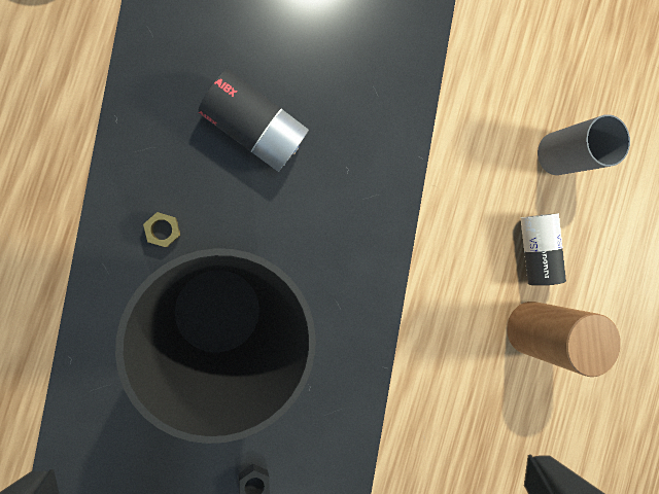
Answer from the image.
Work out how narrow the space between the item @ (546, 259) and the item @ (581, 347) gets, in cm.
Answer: About 1.3 centimeters.
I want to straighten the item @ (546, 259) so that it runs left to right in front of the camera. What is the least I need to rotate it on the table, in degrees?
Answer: About 82°.
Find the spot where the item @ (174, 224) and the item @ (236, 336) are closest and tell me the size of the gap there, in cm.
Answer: About 2.1 centimeters.
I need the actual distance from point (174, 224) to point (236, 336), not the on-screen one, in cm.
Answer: About 8.1 centimeters.
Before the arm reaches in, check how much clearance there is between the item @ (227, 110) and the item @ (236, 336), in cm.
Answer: About 6.5 centimeters.
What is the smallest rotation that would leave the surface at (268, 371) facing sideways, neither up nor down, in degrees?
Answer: About 7°.
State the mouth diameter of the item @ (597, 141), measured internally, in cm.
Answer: About 3.2 centimeters.
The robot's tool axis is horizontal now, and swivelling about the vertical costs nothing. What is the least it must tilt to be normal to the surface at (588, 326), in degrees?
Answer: About 90°.
